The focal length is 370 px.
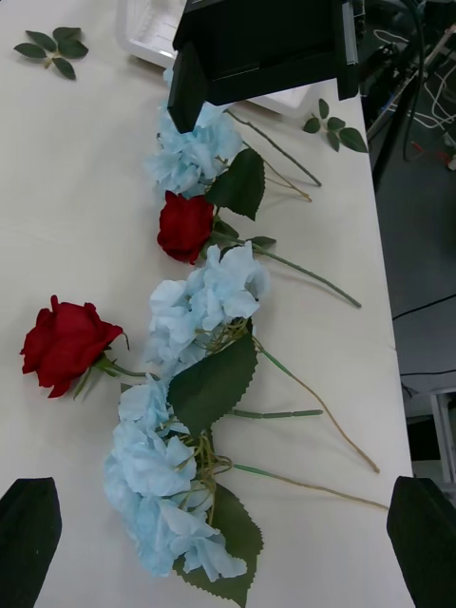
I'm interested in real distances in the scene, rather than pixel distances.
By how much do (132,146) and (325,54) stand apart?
0.375 m

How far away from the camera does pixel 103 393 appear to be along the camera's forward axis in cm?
36.5

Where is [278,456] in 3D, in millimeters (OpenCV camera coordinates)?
(56, 161, 393)

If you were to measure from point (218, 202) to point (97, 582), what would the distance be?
380 millimetres

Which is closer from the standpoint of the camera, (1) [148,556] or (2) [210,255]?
(1) [148,556]

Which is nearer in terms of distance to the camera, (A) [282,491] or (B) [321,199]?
(A) [282,491]

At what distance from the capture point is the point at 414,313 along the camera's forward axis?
1.688 m

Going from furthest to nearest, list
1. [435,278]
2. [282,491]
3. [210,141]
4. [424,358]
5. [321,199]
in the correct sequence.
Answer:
[435,278], [424,358], [321,199], [210,141], [282,491]

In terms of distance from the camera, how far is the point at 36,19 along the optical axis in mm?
625

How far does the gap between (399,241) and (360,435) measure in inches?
67.64

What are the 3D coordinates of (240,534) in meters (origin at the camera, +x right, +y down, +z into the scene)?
(0.013, 0.197, 0.316)

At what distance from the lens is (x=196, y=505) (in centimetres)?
29.4

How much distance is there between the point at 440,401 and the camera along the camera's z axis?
0.710m

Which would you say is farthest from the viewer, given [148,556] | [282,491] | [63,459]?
[282,491]

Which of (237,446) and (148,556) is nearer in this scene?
(148,556)

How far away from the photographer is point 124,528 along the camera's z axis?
12.35 inches

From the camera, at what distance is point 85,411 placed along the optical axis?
35.2cm

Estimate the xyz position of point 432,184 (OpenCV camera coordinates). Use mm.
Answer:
(1301, -752, 2325)

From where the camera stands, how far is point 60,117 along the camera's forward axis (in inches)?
20.89

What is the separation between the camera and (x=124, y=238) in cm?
46.4

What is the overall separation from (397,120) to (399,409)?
101.5 cm

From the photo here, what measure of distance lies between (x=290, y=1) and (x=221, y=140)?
0.212m

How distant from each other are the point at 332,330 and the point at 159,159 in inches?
12.41
